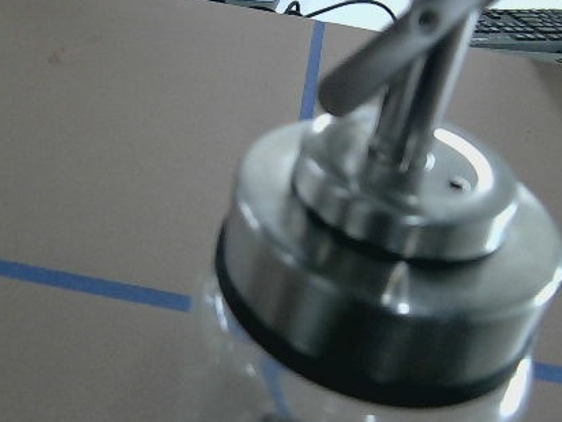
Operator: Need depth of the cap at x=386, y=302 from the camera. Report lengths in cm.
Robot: 8.2 cm.
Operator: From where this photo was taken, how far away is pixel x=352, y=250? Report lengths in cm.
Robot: 8.7 cm.
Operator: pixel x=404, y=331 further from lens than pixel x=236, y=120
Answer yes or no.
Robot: No.
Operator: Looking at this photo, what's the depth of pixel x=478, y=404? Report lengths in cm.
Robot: 9.2 cm.
